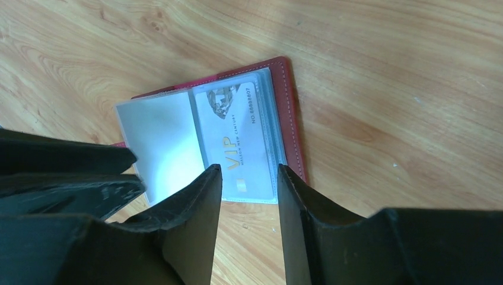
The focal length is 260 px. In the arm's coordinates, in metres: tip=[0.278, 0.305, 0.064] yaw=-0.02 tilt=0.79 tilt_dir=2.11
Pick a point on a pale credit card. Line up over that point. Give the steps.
Pale credit card: at (233, 145)
Where the gripper would land: (266, 155)
Offset right in the image ≈ -0.027 m
Offset up in the image ≈ 0.004 m
Image right, in the arm's axes = (cos(yaw), sin(yaw)) = (cos(-0.02), sin(-0.02)) = (1.000, -0.020)
Image up, in the arm's axes = (-sin(yaw), cos(yaw)) = (0.020, 1.000)
Move = offset right × image right + offset up × image up = -0.027 × (1.000, -0.020) + 0.004 × (0.020, 1.000) = (-0.027, 0.005) m
Target = tip + move = (0.278, 0.305) + (-0.027, 0.005) = (0.251, 0.310) m
Distance to move = √((-0.027)² + 0.005²) = 0.027 m
Lined up already (within 0.02 m)? 0.027 ≥ 0.02, so no
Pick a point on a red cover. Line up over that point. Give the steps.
Red cover: at (278, 63)
Where the gripper would land: (266, 155)
Offset right in the image ≈ 0.005 m
Offset up in the image ≈ 0.062 m
Image right, in the arm's axes = (cos(yaw), sin(yaw)) = (cos(-0.02), sin(-0.02)) = (1.000, -0.020)
Image up, in the arm's axes = (-sin(yaw), cos(yaw)) = (0.020, 1.000)
Move = offset right × image right + offset up × image up = 0.005 × (1.000, -0.020) + 0.062 × (0.020, 1.000) = (0.006, 0.062) m
Target = tip + move = (0.278, 0.305) + (0.006, 0.062) = (0.284, 0.367) m
Distance to move = √(0.006² + 0.062²) = 0.062 m
Lined up already (within 0.02 m)? 0.062 ≥ 0.02, so no
